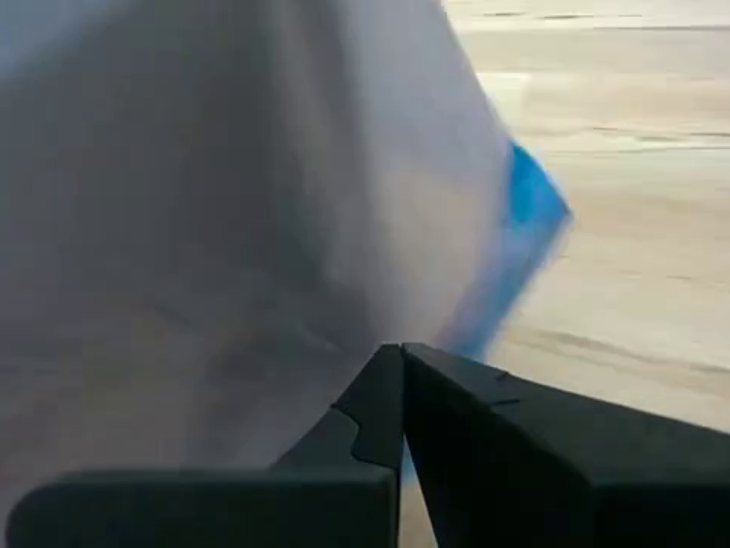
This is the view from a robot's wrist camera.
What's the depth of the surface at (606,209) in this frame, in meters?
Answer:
Approx. 0.269 meters.
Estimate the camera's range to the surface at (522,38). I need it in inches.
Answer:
Approx. 13.7 inches.
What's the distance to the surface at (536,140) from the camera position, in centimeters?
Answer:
Approx. 30.2 centimeters.
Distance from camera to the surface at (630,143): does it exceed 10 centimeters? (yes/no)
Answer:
Yes.
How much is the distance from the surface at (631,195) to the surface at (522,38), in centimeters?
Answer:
Approx. 14.9 centimeters.
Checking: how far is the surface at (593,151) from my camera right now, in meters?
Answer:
Approx. 0.288 meters.
